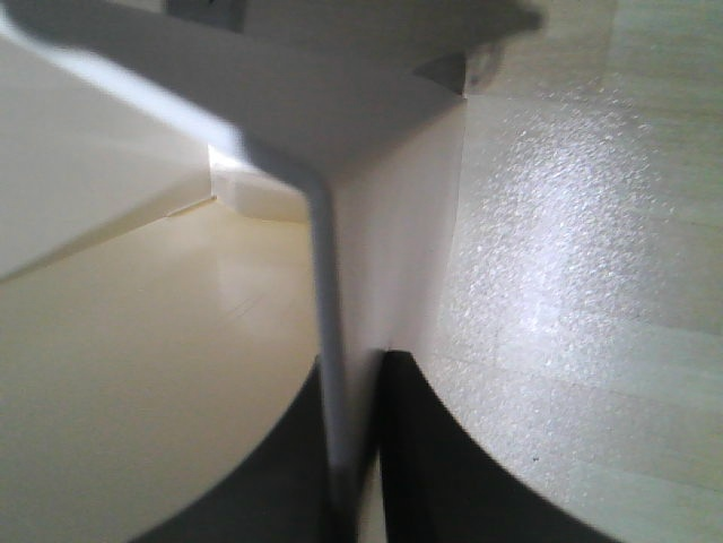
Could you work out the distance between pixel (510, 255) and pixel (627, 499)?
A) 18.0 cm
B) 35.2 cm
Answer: B)
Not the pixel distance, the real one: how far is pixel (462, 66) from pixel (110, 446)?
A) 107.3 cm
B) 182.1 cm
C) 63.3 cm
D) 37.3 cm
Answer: C)
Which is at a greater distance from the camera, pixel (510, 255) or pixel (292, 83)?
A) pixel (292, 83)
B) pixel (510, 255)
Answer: B)
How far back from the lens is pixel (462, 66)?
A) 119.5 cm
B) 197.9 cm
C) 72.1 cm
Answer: C)
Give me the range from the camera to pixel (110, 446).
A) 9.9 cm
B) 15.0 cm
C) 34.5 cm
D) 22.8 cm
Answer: D)
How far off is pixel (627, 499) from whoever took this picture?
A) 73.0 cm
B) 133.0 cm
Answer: A)
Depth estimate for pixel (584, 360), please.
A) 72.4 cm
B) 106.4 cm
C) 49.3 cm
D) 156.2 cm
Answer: A)
